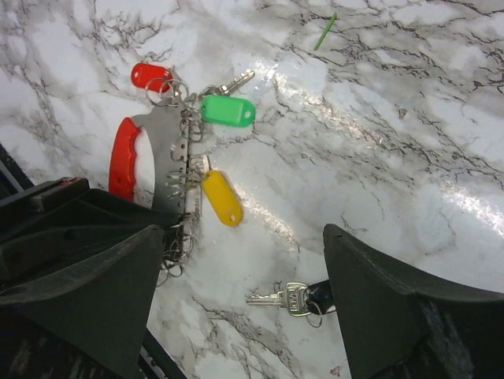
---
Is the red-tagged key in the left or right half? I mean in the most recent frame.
left
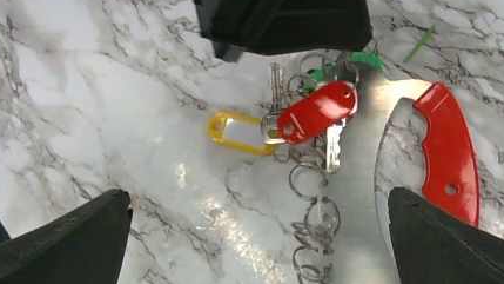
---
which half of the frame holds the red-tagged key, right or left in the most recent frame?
right
